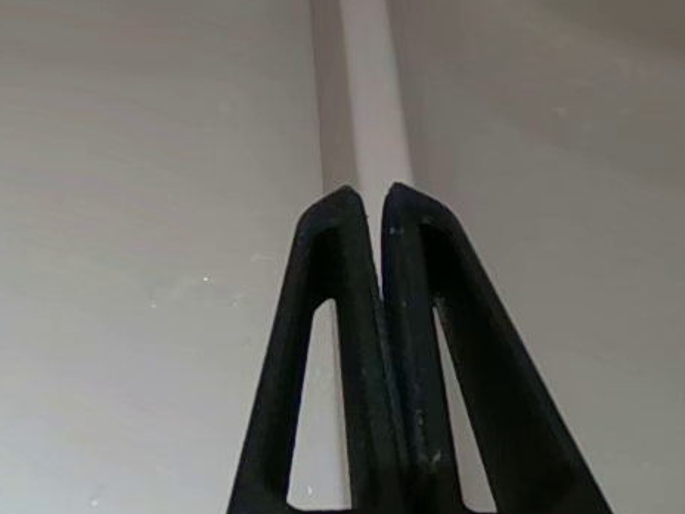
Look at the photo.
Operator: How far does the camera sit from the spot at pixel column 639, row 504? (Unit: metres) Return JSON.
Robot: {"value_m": 0.334}
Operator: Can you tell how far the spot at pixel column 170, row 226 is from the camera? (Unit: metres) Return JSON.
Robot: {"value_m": 0.325}
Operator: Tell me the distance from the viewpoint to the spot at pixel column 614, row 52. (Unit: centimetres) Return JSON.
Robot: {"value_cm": 46.9}
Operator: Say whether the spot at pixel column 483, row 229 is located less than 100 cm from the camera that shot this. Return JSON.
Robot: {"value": true}
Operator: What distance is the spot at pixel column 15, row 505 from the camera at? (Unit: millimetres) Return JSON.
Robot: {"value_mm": 256}
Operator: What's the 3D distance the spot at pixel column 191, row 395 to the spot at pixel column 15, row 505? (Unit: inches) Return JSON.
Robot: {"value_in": 2.3}
